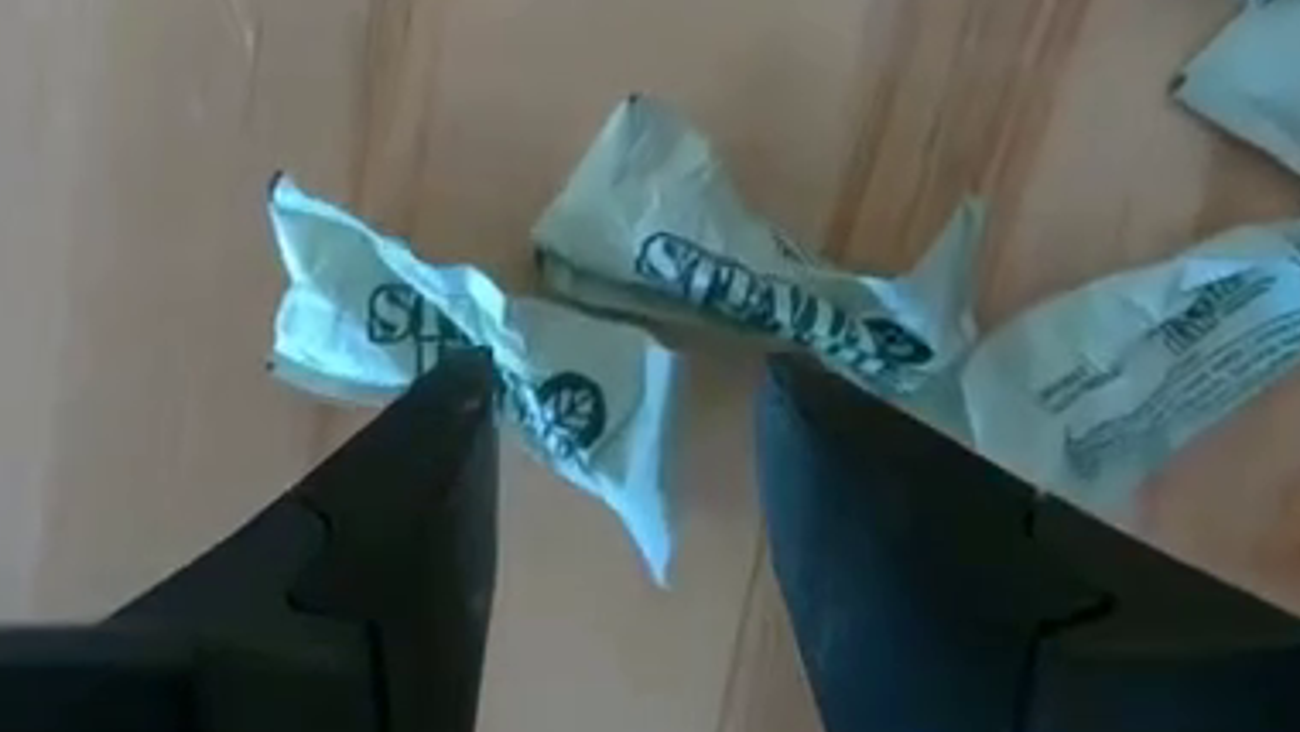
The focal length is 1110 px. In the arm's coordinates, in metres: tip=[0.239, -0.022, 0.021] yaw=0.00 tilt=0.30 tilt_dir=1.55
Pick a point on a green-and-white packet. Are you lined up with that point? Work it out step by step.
Green-and-white packet: pixel (651, 244)
Where the gripper would land: (625, 383)
Offset right in the image ≈ 0.003 m
Offset up in the image ≈ 0.014 m
Image right, in the arm's axes = (cos(yaw), sin(yaw)) = (cos(0.00), sin(0.00)) = (1.000, 0.000)
Image up, in the arm's axes = (-sin(yaw), cos(yaw)) = (0.000, 1.000)
Move = offset right × image right + offset up × image up = 0.003 × (1.000, 0.000) + 0.014 × (0.000, 1.000) = (0.003, 0.014) m
Goal = tip + move = (0.239, -0.022) + (0.003, 0.014) = (0.242, -0.008) m
Length of the move = √(0.003² + 0.014²) = 0.014 m
Lined up (within 0.02 m)? 0.014 < 0.02, so yes
